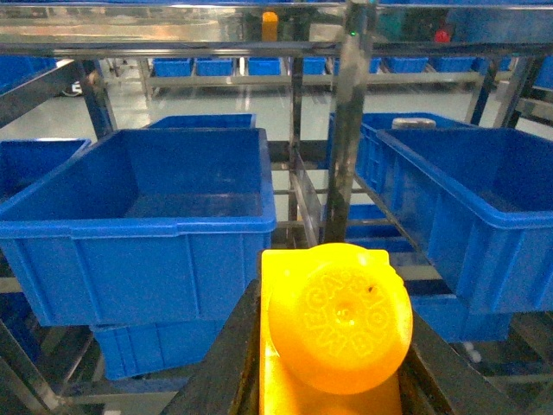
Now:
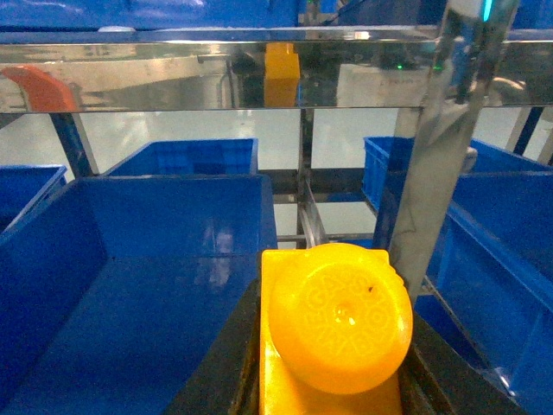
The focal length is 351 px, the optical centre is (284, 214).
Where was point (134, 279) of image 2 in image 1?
[160, 207]
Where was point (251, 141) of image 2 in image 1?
[250, 115]
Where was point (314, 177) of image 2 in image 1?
[303, 147]
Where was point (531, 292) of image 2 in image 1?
[435, 183]
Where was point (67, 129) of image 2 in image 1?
[96, 102]
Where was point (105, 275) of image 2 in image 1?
[137, 204]
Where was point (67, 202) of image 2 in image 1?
[113, 143]
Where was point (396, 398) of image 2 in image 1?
on the gripper
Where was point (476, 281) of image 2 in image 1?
[412, 195]
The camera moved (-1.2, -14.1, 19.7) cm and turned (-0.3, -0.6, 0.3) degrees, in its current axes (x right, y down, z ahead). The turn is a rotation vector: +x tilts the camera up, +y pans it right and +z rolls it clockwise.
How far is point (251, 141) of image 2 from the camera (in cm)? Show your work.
In image 1: (250, 115)
Lens distortion: small
Corrected for the turn = (250, 115) rotated by (0.3, 0.6, -0.3) degrees = (253, 113)
Disparity in y = 113 - 141 = -28 px
Pixels from centre = 113 - 214 = -101 px
Depth = (focal length * move down - pixels from centre * move ahead) / disparity = (351 * (-14.1) - (-101) * 19.7) / (-28) = (-4949.1 - (-1989.7)) / (-28) = -2959.4 / (-28) = 105.7 cm
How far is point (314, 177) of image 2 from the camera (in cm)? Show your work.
In image 1: (303, 147)
Lens distortion: small
Corrected for the turn = (303, 147) rotated by (0.3, 0.6, -0.3) degrees = (306, 145)
Disparity in y = 145 - 177 = -32 px
Pixels from centre = 145 - 214 = -69 px
Depth = (focal length * move down - pixels from centre * move ahead) / disparity = (351 * (-14.1) - (-69) * 19.7) / (-32) = (-4949.1 - (-1359.3)) / (-32) = -3589.8 / (-32) = 112.2 cm
